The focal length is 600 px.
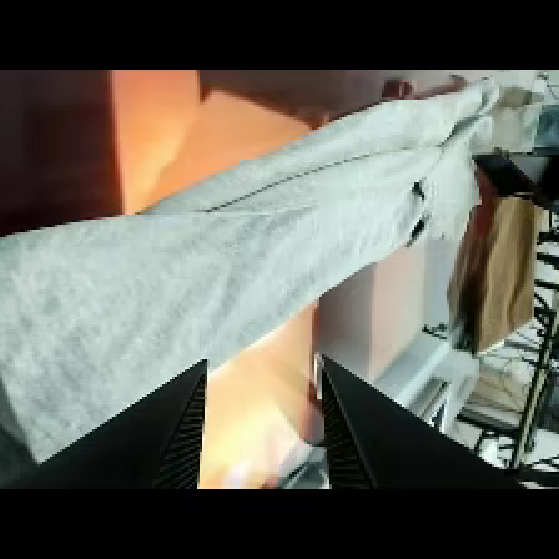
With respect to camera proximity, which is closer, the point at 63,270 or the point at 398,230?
the point at 63,270

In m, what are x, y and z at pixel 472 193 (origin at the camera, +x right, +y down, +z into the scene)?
(0.273, -0.124, 0.772)

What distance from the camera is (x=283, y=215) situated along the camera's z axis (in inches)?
15.03

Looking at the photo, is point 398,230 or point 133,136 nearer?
point 133,136

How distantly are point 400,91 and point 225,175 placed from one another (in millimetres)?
260

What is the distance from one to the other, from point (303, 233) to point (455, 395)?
0.880 m

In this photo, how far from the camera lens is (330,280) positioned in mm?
468

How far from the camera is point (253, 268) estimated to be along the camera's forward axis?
0.364m

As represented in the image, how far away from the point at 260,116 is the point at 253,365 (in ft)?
0.605

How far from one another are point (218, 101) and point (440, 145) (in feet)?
1.149

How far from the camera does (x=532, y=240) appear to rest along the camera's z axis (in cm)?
106.1

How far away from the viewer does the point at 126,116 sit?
27.0 centimetres

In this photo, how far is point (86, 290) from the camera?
0.249 m

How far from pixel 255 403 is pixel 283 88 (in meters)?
0.237

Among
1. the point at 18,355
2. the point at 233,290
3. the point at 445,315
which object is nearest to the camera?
the point at 18,355

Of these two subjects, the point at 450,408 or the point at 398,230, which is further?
the point at 450,408

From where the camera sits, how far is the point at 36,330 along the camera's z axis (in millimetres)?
232

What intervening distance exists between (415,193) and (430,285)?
24.9 cm

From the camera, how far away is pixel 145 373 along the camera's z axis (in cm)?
29.0

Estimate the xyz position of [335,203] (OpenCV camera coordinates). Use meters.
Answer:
(0.055, -0.063, 0.437)

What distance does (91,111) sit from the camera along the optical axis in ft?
0.830

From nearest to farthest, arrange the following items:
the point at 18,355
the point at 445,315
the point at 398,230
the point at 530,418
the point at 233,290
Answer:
1. the point at 18,355
2. the point at 233,290
3. the point at 398,230
4. the point at 445,315
5. the point at 530,418

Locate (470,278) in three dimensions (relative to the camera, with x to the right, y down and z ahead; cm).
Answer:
(34.1, -1.8, 97.5)
